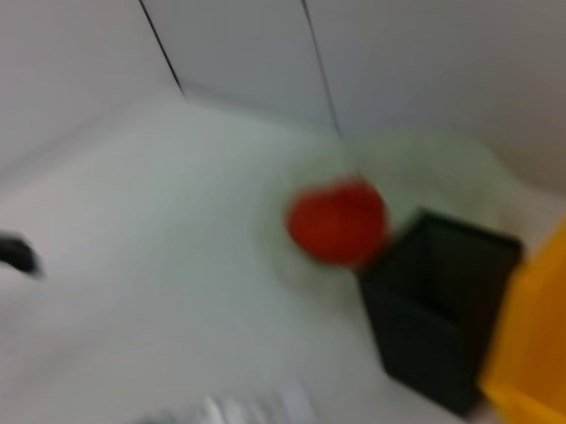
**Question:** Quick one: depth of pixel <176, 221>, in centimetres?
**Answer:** around 65.5 cm

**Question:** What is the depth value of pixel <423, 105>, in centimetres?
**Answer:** around 54.0 cm

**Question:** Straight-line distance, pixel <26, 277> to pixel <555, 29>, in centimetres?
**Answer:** around 59.0 cm

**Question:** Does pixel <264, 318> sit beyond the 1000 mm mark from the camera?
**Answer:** no

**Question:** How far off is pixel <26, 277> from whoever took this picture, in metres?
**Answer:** around 0.647 m

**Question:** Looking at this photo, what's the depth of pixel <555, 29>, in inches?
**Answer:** around 15.7 in

